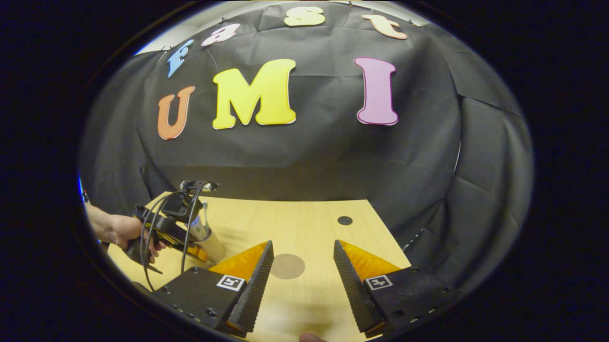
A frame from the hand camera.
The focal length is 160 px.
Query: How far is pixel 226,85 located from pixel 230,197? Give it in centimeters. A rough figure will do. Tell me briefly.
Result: Approximately 60 cm.
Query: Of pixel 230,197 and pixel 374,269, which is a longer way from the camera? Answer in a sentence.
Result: Pixel 230,197, it's more distant.
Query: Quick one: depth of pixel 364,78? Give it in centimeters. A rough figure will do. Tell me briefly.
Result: Looks like 42 cm.
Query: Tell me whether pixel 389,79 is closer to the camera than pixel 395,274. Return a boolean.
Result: false
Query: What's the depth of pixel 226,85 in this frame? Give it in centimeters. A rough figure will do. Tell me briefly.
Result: Looks like 48 cm.
